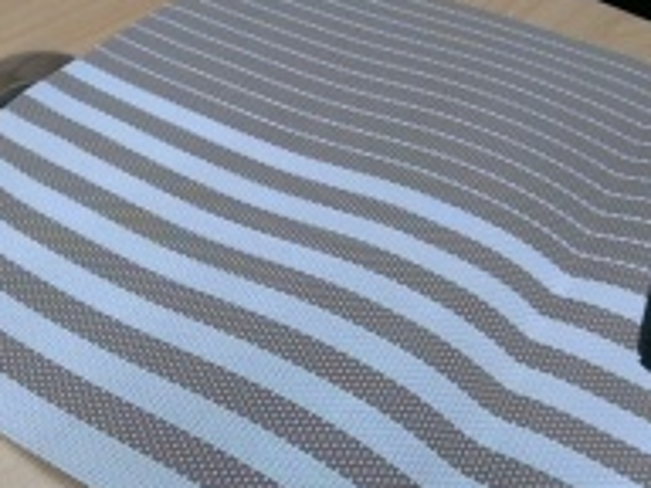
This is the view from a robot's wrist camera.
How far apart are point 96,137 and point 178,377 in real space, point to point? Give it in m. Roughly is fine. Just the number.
0.12
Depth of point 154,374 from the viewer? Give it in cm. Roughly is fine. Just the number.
22
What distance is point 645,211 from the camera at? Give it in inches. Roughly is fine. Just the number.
11
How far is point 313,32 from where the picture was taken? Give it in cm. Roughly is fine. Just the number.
35
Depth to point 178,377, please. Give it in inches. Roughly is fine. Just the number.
9
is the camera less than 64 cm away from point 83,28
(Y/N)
Y
